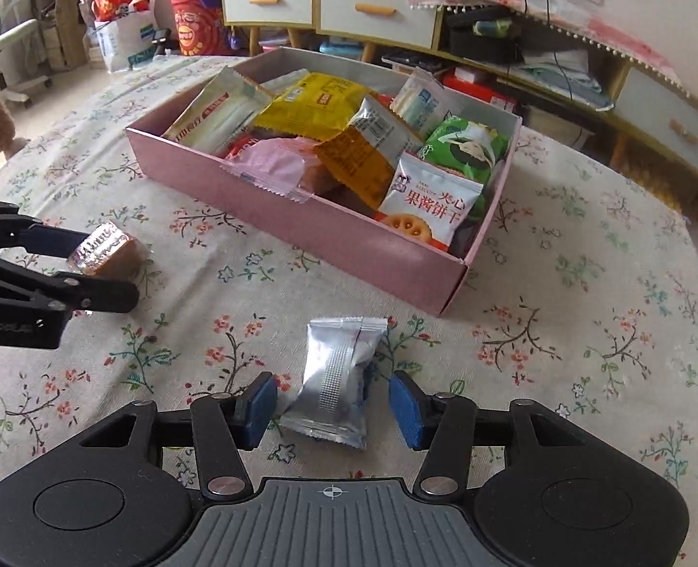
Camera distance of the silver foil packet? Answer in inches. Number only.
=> 6
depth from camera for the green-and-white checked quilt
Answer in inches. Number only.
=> green-and-white checked quilt not visible
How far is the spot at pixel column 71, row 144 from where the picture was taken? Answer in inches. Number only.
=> 11
